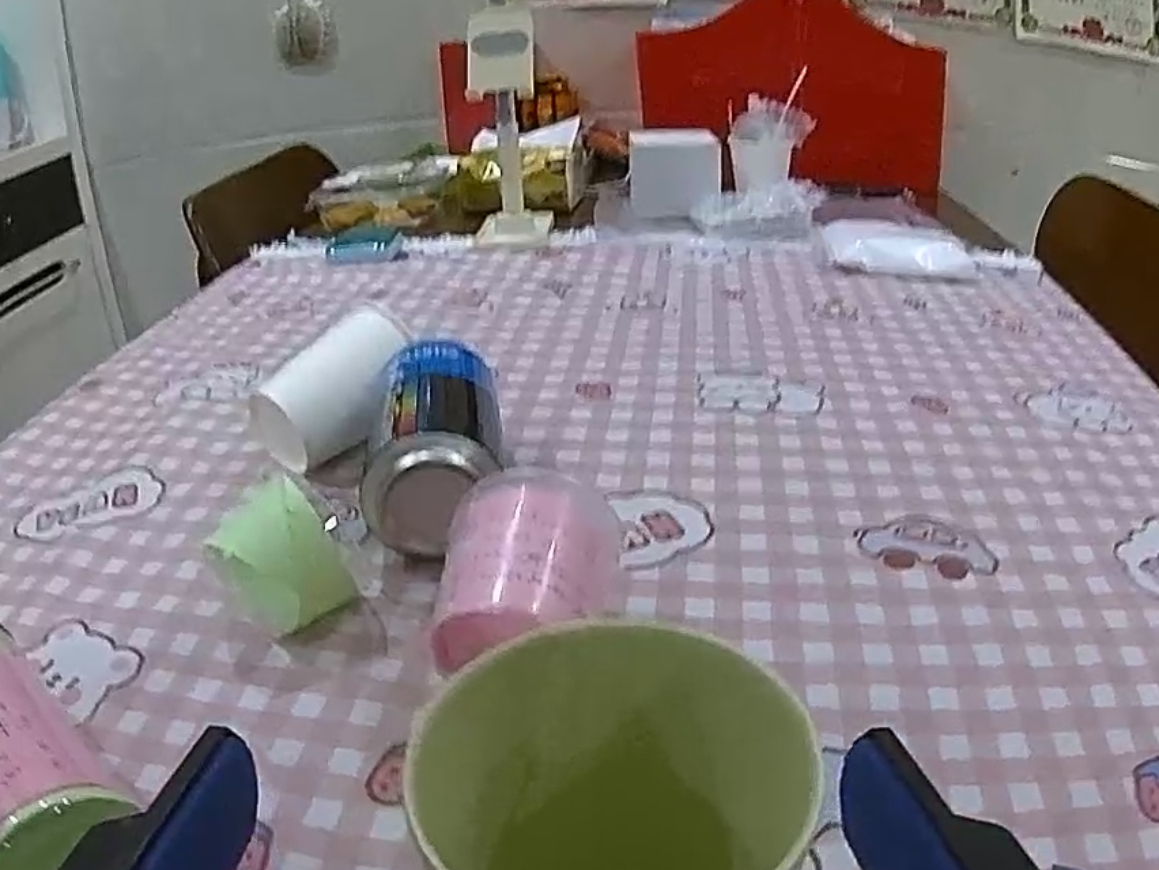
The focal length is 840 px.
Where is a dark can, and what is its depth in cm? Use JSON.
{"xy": [438, 429], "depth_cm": 35.2}
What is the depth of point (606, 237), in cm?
79.2
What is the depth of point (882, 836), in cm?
9.8
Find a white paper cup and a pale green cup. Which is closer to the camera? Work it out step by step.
White paper cup: pixel (310, 410), depth ~ 43.0 cm
Pale green cup: pixel (272, 545), depth ~ 31.6 cm
Comparison: 31.6 < 43.0
Closer: pale green cup
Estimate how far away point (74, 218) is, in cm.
136.7
